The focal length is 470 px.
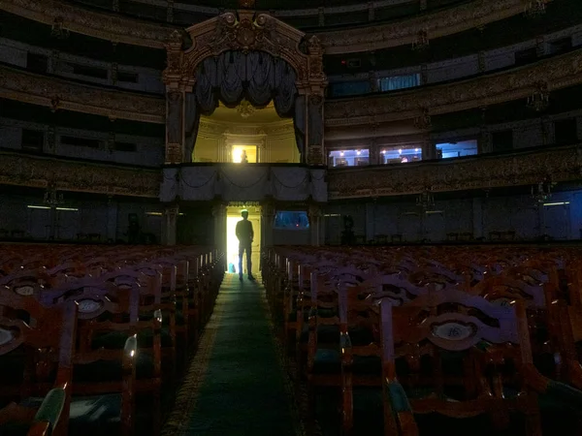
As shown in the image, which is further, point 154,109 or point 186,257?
point 154,109

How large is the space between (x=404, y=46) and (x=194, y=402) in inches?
789

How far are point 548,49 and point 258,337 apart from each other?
18339 millimetres

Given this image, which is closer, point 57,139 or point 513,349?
point 513,349

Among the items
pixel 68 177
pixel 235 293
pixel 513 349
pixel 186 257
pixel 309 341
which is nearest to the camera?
pixel 513 349

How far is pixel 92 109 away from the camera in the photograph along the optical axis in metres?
19.5

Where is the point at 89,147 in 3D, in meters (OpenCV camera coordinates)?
(-9.07, -3.17, 21.22)

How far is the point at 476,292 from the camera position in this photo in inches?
118

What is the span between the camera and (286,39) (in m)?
21.2

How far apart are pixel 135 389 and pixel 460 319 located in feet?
6.55

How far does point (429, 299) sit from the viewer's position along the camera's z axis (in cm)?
218

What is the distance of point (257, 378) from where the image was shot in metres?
4.43

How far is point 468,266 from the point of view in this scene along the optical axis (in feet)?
16.9

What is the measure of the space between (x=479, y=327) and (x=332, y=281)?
2.29 m

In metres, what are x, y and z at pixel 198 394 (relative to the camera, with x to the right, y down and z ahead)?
(-0.78, 1.50, 3.99)

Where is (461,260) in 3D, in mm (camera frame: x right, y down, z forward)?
(2253, 558, 6234)

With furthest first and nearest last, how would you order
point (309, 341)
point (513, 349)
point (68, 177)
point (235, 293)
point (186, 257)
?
point (68, 177) > point (235, 293) > point (186, 257) > point (309, 341) > point (513, 349)

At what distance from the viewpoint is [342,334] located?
278cm

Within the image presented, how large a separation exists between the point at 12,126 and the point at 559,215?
21.8 meters

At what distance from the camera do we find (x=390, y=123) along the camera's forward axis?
70.3 feet

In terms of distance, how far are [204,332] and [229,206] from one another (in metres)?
15.5

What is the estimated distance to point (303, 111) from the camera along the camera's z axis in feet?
68.7

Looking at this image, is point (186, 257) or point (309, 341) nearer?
point (309, 341)
